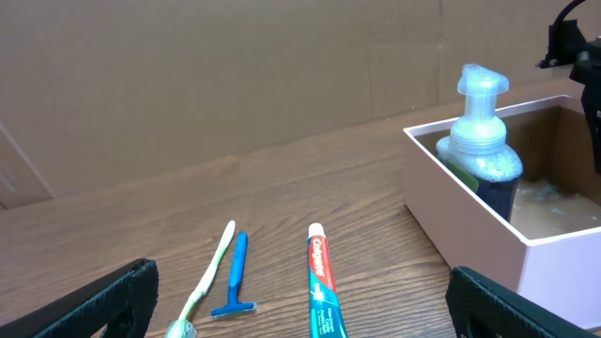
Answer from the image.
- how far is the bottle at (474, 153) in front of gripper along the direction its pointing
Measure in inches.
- 6.5 in.
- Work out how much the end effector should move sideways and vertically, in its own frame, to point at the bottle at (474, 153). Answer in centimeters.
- Right by 14.6 cm / down by 2.8 cm.
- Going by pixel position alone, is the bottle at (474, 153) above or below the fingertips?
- Above.
